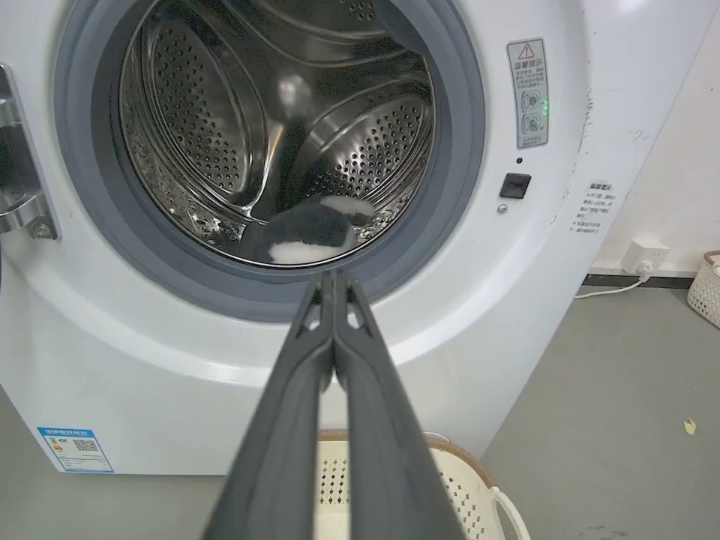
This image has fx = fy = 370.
<question>How far is the drum at x=211, y=120 to the surface at x=561, y=83 (cm)?</question>
<answer>54.5 centimetres</answer>
<question>Depth reading at the basket at x=333, y=478 (cm)?</question>
<answer>49.3 centimetres</answer>
<question>what is distance of the drum at x=211, y=120 to the camera
In cm, please.</question>
<answer>61.4 centimetres</answer>
